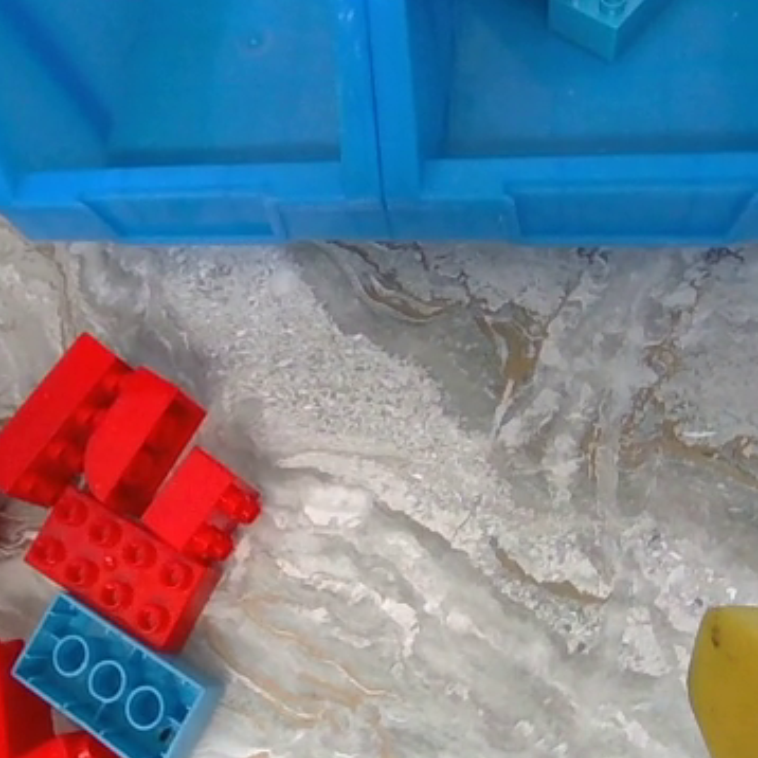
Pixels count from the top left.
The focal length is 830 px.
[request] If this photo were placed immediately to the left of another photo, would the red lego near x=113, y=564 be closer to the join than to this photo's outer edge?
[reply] no
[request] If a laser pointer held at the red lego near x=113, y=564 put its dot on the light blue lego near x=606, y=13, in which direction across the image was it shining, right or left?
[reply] right
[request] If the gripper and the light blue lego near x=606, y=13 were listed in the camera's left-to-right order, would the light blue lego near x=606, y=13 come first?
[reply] no
